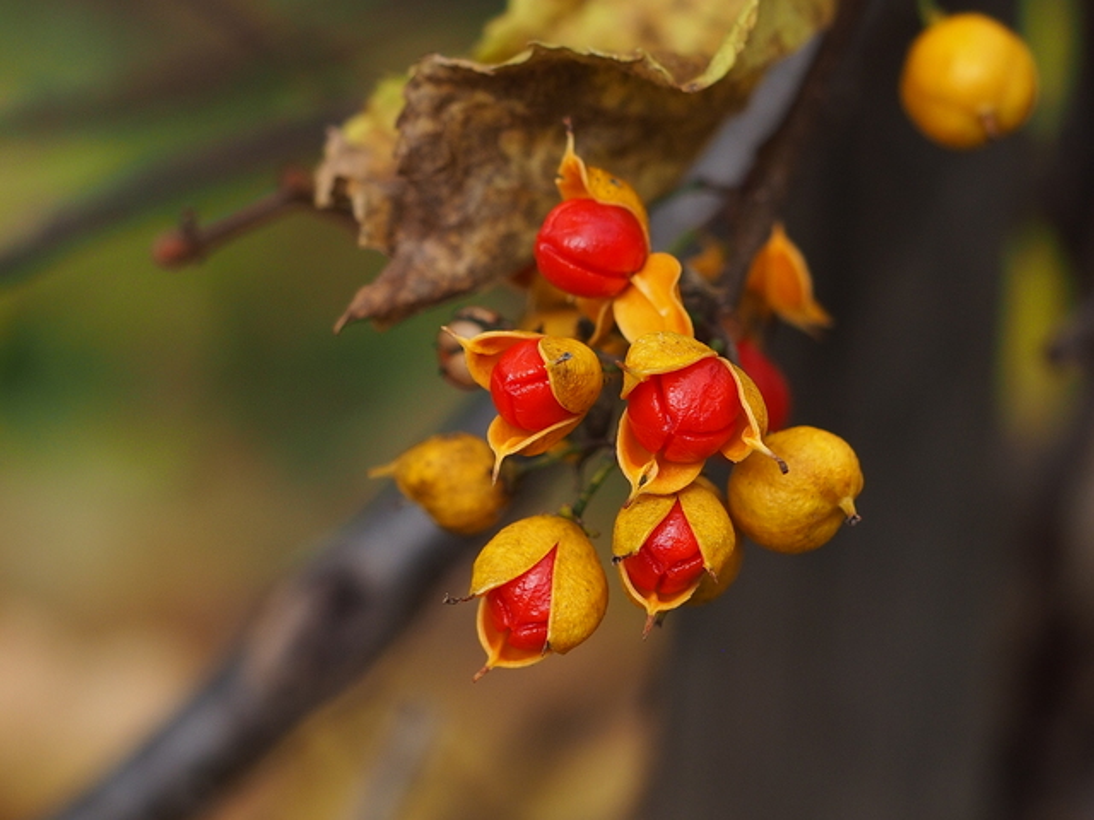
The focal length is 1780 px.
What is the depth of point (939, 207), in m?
0.170
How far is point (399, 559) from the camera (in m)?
0.149
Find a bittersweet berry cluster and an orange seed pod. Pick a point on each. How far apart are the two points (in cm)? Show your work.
Bittersweet berry cluster: pixel (648, 441), depth ≈ 9.6 cm
Orange seed pod: pixel (537, 591), depth ≈ 9.8 cm
Offset across the image ≈ 1.0 cm
Depth offset = 9.8 - 9.6 = 0.2 cm
Straight-line distance = √(offset across the image² + depth offset²) = √(1.0² + 0.2²) = 1.0 cm
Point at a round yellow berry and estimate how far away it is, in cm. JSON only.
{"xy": [968, 81], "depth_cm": 11.9}
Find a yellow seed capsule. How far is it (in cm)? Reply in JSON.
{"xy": [682, 412], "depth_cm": 9.4}
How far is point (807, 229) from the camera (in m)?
0.173
